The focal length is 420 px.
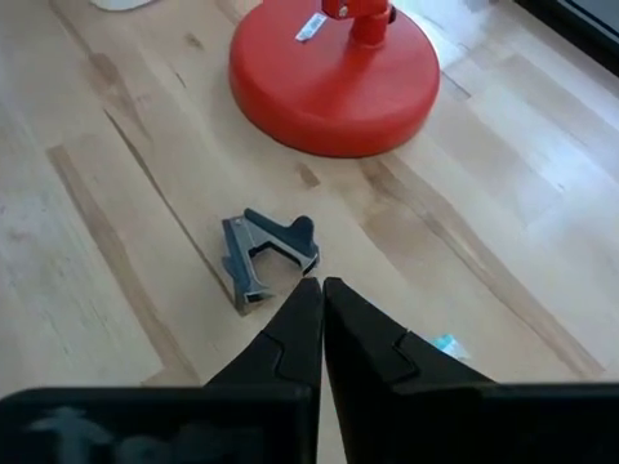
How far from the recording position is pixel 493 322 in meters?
0.235

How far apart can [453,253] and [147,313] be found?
17.5cm

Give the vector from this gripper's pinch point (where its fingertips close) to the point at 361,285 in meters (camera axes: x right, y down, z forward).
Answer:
(0.023, 0.012, 0.126)

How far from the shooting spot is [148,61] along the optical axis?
0.296 m

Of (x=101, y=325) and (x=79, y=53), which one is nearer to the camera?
(x=101, y=325)

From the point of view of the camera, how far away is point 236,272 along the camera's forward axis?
8.18 inches

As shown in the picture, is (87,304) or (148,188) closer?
(87,304)

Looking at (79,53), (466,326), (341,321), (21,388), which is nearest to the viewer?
(341,321)

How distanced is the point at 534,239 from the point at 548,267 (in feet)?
0.063

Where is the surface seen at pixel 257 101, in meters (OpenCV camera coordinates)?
(-0.034, -0.083, 0.266)

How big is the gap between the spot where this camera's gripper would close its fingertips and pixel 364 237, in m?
0.144

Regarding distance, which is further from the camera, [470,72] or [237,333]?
[470,72]

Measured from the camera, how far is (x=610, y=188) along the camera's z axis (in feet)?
0.958

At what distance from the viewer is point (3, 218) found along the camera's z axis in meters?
0.226

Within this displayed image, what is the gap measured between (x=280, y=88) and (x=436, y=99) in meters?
0.122

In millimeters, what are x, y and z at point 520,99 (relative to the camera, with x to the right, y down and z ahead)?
(159, -100, 323)

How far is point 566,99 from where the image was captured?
329mm

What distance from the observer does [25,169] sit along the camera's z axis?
24.2cm

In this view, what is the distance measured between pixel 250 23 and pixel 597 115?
268 millimetres

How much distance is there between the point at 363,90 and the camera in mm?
269

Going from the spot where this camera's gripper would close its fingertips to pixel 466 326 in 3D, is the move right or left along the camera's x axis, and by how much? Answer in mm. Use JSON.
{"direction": "right", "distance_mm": 79}

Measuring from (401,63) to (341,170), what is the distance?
88 mm

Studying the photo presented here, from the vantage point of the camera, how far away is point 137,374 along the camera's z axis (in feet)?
0.651

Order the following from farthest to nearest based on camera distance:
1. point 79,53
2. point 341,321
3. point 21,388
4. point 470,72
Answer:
point 470,72
point 79,53
point 21,388
point 341,321

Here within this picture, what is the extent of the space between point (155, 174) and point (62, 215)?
0.186ft

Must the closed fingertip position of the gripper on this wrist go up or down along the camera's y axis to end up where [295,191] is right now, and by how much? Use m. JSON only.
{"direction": "up", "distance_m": 0.043}

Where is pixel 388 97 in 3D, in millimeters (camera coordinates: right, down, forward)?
(50, -86, 270)
